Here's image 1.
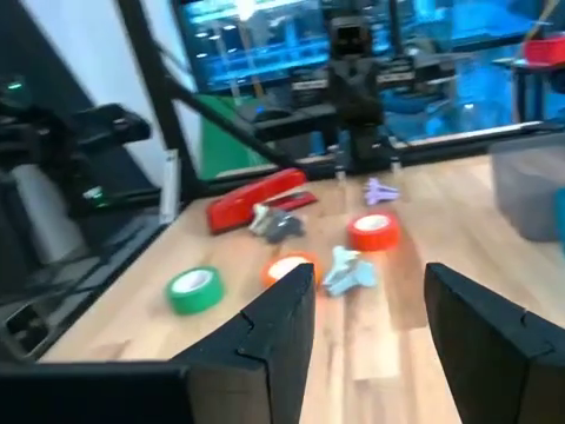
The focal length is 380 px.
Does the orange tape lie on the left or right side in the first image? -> right
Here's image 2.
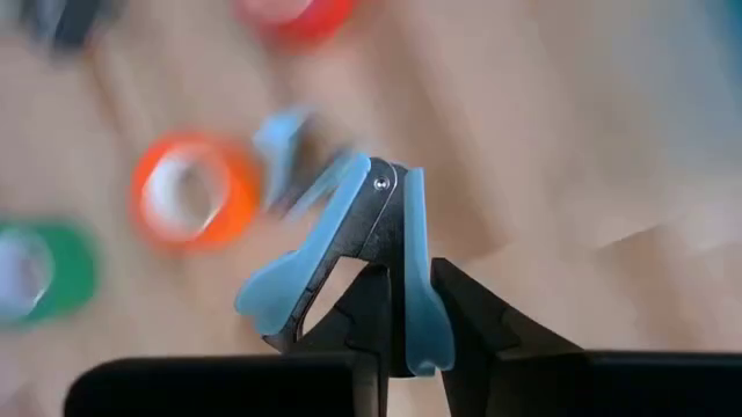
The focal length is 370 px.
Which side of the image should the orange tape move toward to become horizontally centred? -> right
